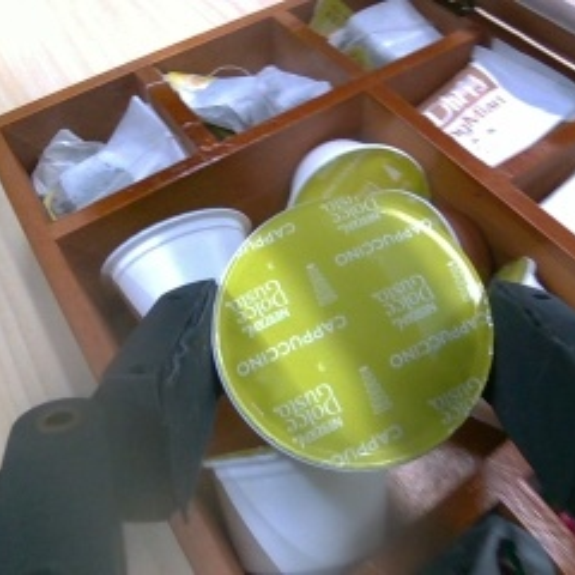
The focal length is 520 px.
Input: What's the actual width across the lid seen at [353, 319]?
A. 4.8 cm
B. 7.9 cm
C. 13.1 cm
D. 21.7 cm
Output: A
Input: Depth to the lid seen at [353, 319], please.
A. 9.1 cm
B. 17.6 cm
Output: A
